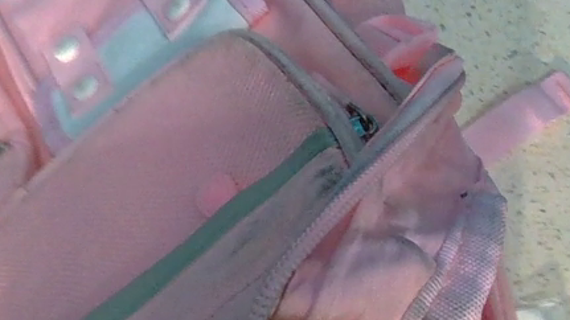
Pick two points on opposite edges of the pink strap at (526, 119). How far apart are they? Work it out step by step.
Physical span ~ 2.8 cm
Edge pixels: (511, 95), (536, 134)
Span in the image = sqrt((536 - 511)**2 + (134 - 95)**2) = 46 px
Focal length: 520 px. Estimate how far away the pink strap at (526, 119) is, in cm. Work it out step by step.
Depth = focal length * physical span / span in the image = 520 * 2.8 / 46 = 31.7 cm
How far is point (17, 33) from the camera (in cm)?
28.4
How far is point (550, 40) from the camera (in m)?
0.33
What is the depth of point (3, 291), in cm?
22.0
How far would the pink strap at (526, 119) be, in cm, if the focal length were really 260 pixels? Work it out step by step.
Depth = focal length * physical span / span in the image = 260 * 2.8 / 46 = 15.8 cm
